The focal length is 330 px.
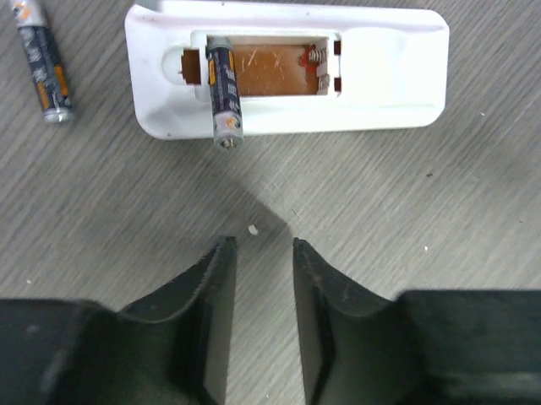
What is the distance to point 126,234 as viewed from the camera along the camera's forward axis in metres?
0.141

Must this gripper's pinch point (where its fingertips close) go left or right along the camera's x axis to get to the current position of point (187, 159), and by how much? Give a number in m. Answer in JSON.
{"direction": "left", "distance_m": 0.032}

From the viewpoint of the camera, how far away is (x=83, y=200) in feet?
0.442

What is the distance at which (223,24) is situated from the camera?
117 millimetres

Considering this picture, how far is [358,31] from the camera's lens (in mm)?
128

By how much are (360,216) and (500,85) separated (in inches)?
3.99

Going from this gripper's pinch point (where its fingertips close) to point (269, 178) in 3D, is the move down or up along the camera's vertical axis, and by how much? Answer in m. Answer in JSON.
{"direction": "up", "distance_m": 0.030}

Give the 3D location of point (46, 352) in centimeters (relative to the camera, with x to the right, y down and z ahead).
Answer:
(-2.1, 1.4, 3.1)

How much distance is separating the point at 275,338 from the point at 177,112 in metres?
0.118

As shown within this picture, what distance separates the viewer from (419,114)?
5.66 inches

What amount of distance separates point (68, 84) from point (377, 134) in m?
0.134

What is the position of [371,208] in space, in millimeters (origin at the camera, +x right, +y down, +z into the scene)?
(50, 2, 167)

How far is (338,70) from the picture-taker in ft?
0.423

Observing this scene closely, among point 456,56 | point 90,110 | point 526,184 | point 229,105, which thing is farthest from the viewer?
point 526,184

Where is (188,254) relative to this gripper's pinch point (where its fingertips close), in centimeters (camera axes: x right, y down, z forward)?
(-3.4, 0.4, 0.0)

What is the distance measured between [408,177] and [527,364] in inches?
5.86

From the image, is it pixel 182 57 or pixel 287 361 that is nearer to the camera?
pixel 182 57

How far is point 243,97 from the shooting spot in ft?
0.409

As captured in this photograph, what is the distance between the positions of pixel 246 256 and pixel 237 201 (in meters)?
0.027

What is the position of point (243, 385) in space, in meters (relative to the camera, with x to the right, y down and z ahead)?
(-0.014, 0.093, 0.169)

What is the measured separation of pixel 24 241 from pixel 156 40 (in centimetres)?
9.6

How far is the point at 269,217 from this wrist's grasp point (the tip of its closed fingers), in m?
0.014

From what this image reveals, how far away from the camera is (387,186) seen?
6.57 inches

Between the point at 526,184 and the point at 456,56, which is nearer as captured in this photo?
the point at 456,56

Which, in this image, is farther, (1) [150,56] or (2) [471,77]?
(2) [471,77]

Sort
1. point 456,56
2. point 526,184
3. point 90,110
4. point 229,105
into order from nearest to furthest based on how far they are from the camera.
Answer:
1. point 229,105
2. point 90,110
3. point 456,56
4. point 526,184

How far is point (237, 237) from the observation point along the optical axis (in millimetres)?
154
